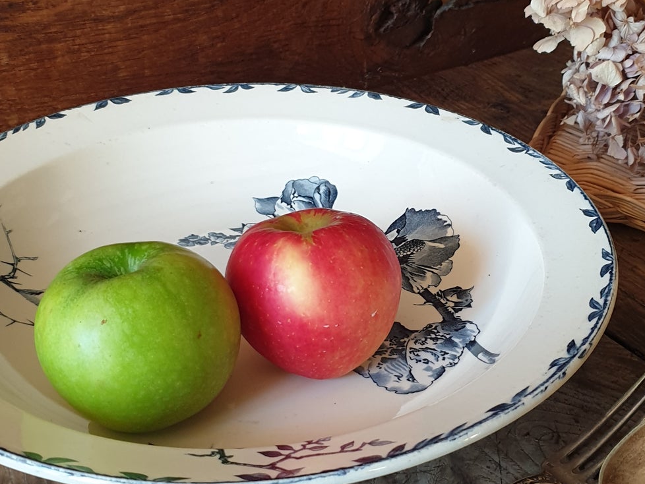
Question: Give me the depth of pixel 510,196.
1) 22.3 in
2) 13.4 in
Answer: 1)

Question: In this picture, how far from the camera is the red apple located at 314,290?
1) 19.6 in
2) 27.9 in
Answer: 1)

Question: Guess how far the green apple located at 137,333 is from the lens.
1) 6.8 in
2) 4.1 in
3) 18.3 in
4) 11.1 in
Answer: 3)

Question: Please report the distance between the lens and pixel 187,232.
1) 49.4 in
2) 24.1 in
Answer: 2)

Question: Please estimate how far the green apple located at 137,333 lies from the red apple located at 314,290.
1) 2.8 in
2) 10.9 in
3) 5.5 in
Answer: 1)

Question: Is pixel 584,231 set back farther from the camera than pixel 220,103?
1) No
2) Yes
Answer: 1)

Question: Compute the norm of the vector from pixel 220,103 to pixel 187,232.
1) 2.8 in
2) 1.3 in
Answer: 1)

Question: Give the 3D distance separating pixel 584,231 and pixel 510,196.
1) 1.2 in
2) 1.9 in
Answer: 2)

